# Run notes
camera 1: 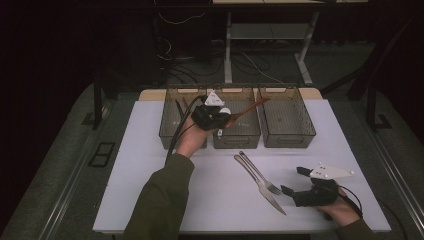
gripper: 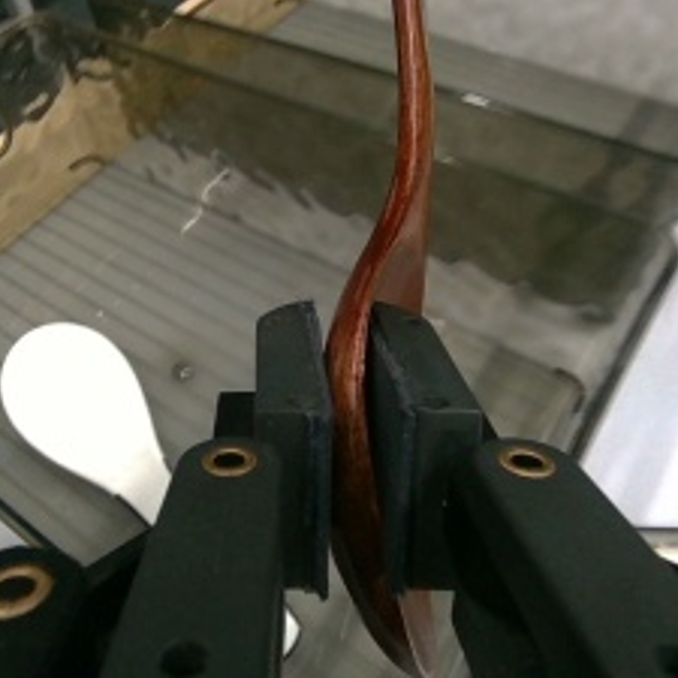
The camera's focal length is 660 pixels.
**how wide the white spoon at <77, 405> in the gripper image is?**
Around 41 millimeters

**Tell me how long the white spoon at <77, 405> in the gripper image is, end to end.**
Around 66 millimeters

